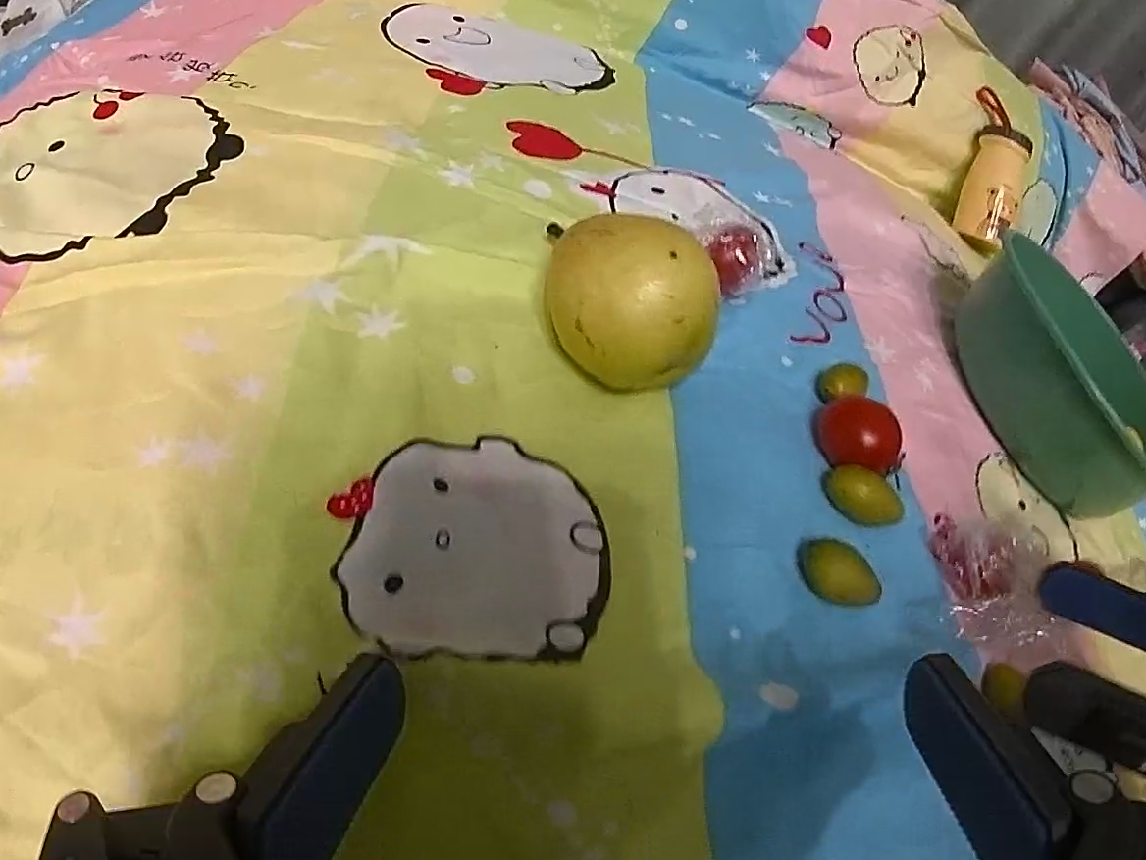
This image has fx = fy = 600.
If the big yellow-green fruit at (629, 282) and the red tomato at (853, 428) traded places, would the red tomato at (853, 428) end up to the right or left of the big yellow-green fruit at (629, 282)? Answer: Left
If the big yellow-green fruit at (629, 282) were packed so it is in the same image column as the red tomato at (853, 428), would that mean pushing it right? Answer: Yes
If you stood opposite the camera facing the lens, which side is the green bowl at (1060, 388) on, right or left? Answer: Left
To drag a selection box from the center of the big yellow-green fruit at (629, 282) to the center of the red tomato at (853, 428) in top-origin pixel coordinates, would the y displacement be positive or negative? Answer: Positive
